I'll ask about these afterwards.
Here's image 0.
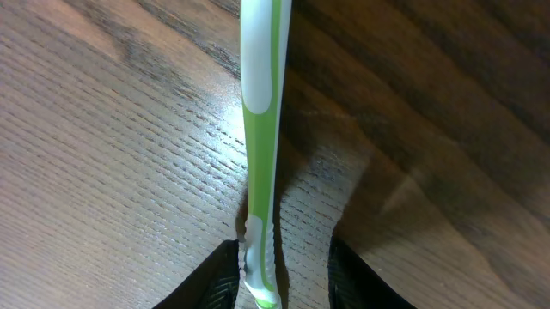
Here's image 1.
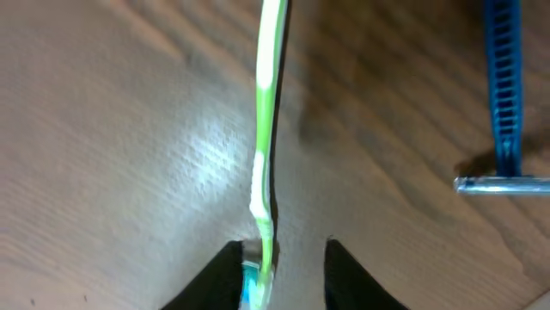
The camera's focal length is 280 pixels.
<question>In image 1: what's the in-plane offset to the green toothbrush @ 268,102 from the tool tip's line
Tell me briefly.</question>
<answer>Move 0.3 cm to the left and 3.6 cm up to align with the green toothbrush @ 268,102.</answer>
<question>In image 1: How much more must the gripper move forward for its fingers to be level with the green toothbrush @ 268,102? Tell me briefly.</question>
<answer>6.1 cm or so.</answer>
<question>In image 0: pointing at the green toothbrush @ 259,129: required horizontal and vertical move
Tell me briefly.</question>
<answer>Jog 0.4 cm to the left and 4.5 cm up.</answer>
